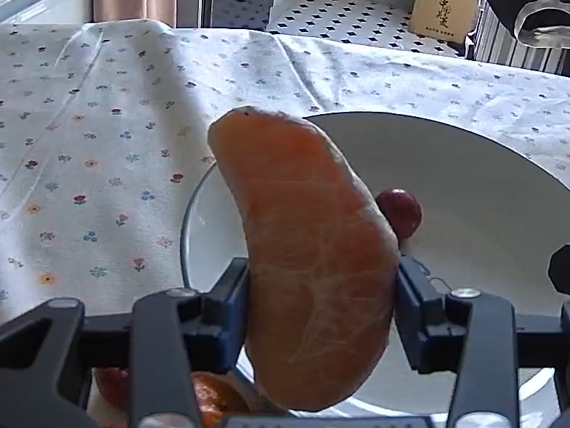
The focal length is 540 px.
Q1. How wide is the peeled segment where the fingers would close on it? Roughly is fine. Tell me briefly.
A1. Somewhere near 4 cm.

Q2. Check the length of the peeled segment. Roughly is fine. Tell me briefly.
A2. About 8 cm, I think.

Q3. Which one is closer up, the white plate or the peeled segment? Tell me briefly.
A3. The peeled segment sits closer.

